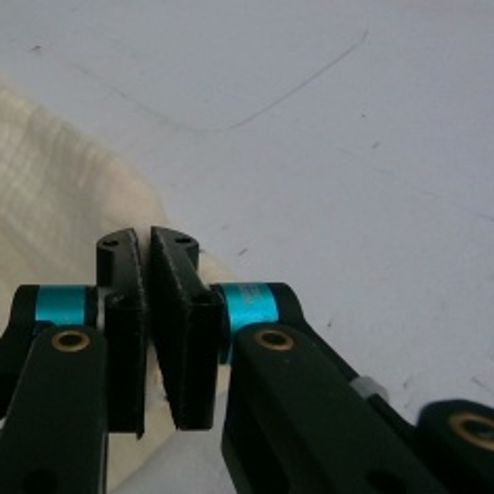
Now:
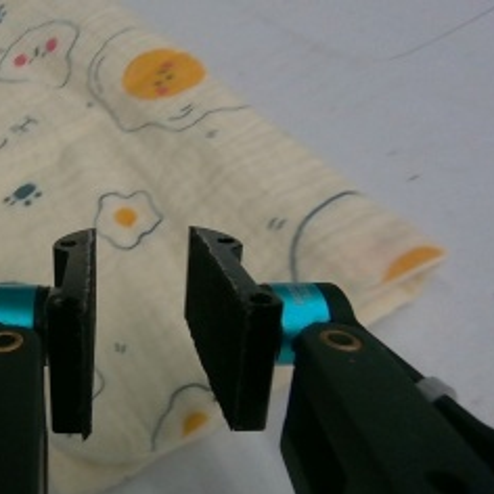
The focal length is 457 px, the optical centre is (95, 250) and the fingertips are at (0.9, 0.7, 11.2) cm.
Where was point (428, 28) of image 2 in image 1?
[262, 96]
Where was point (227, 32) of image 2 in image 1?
[87, 109]
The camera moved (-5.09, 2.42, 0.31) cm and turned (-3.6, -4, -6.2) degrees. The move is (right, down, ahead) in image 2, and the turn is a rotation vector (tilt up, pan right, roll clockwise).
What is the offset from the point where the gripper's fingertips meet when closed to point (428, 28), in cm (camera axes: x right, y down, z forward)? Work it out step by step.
Match in image 1: (262, 96)
Lens distortion: small
Corrected for the turn = (262, 96) rotated by (3.6, 4, 6.2) degrees = (322, 80)
Shift in x = 322 - 428 = -106 px
Pixels from centre = 322 - 95 = 227 px
Depth = (focal length * move right - pixels from centre * move ahead) / shift = (457 * (-5.09) - 227 * 0.31) / (-106) = (-2326.13 - 70.37) / (-106) = -2396.5 / (-106) = 22.6 cm
Right of the camera: about 16.6 cm
Down from the camera: about -11.1 cm
Offset = (right, down, depth) - fingertips = (16.6, -11.1, 22.6) - (0.9, 0.7, 11.2) = (15.7, -11.8, 11.4) cm
Between the fingers? no
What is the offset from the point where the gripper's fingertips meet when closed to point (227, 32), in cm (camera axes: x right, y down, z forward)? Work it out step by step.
Match in image 1: (87, 109)
Lens distortion: small
Corrected for the turn = (87, 109) rotated by (3.6, 4, 6.2) degrees = (136, 78)
Shift in x = 136 - 227 = -91 px
Pixels from centre = 136 - 95 = 41 px
Depth = (focal length * move right - pixels from centre * move ahead) / shift = (457 * (-5.09) - 41 * 0.31) / (-91) = (-2326.13 - 12.71) / (-91) = -2338.84 / (-91) = 25.7 cm
Right of the camera: about 7.5 cm
Down from the camera: about -12.4 cm
Offset = (right, down, depth) - fingertips = (7.5, -12.4, 25.7) - (0.9, 0.7, 11.2) = (6.6, -13.1, 14.5) cm
Between the fingers? no
